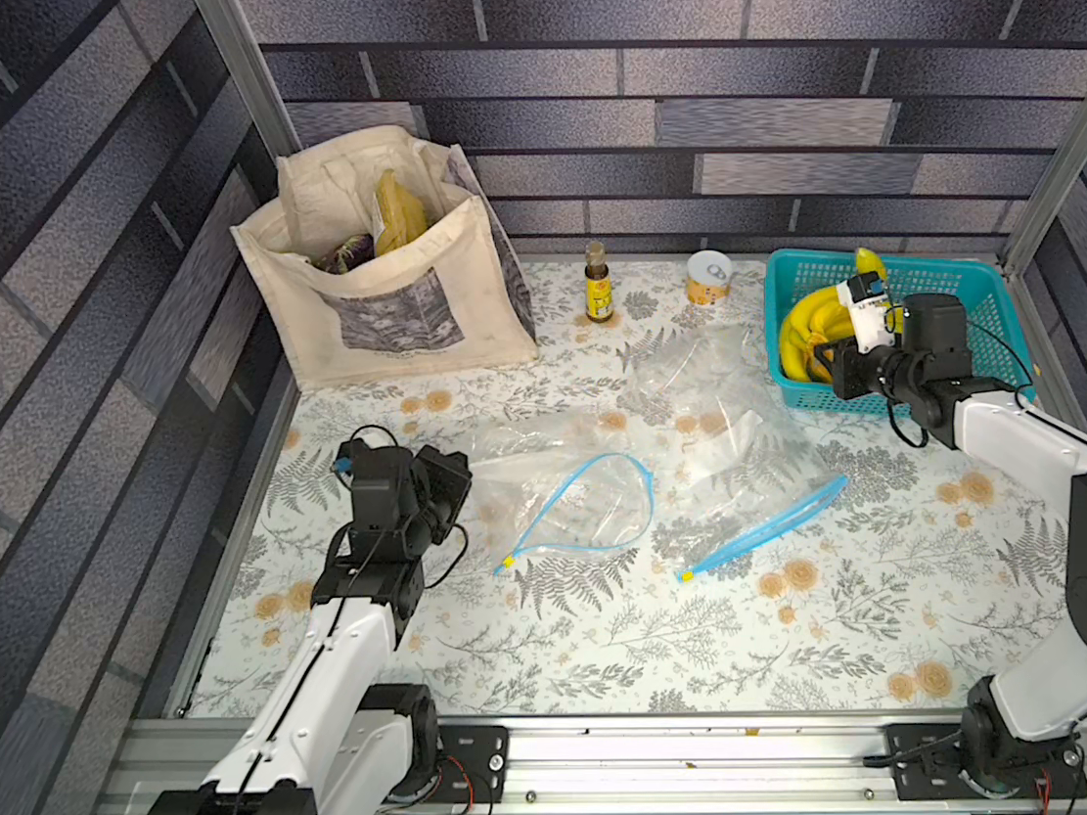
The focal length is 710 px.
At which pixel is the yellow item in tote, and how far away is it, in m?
(405, 214), 0.969 m
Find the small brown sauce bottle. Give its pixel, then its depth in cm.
(599, 275), 107.7 cm
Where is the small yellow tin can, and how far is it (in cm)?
(707, 271), 113.7 cm
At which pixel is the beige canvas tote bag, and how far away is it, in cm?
(382, 255), 85.5 cm
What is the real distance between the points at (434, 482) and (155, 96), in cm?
54.4
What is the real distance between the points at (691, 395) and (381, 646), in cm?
57.1
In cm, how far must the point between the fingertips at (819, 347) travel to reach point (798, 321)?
5.2
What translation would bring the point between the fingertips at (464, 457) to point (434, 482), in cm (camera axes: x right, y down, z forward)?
-0.6, 0.8, -10.4
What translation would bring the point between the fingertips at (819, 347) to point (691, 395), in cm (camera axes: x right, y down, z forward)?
-16.4, 7.4, 10.0
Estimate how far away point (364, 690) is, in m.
0.56
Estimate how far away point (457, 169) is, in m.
0.97
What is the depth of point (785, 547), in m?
0.91
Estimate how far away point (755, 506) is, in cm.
89.0
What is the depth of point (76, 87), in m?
0.69
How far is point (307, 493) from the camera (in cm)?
95.7
